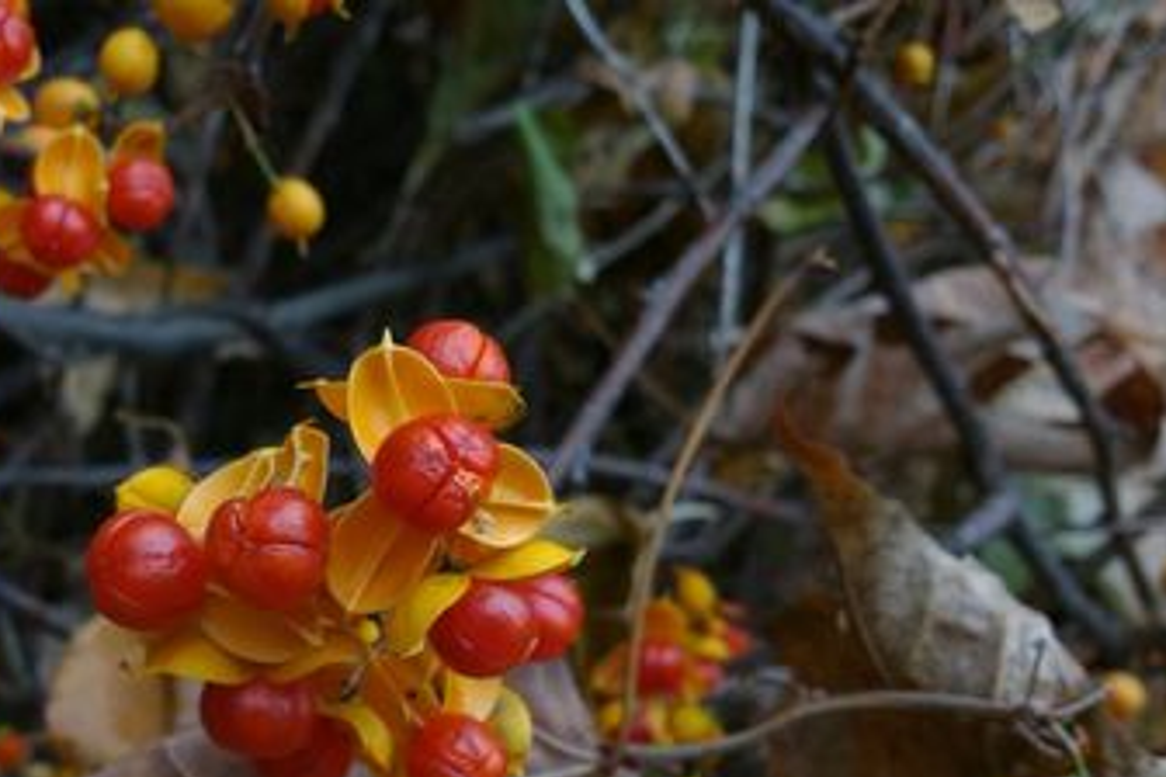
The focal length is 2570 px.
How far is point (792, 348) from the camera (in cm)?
27.9
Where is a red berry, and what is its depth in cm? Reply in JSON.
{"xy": [435, 470], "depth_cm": 14.8}
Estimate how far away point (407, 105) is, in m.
0.323
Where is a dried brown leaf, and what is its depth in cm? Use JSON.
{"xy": [987, 359], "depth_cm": 27.9}
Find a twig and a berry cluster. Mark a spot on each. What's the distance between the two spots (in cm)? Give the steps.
Twig: pixel (952, 393), depth ~ 25.1 cm
Berry cluster: pixel (359, 581), depth ~ 15.3 cm
Offset across the image ~ 6.1 cm
Depth offset = 25.1 - 15.3 = 9.8 cm
Distance = sqrt(offset across the image**2 + depth offset**2) = sqrt(6.1**2 + 9.8**2) = 11.5 cm
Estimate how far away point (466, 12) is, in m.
0.295
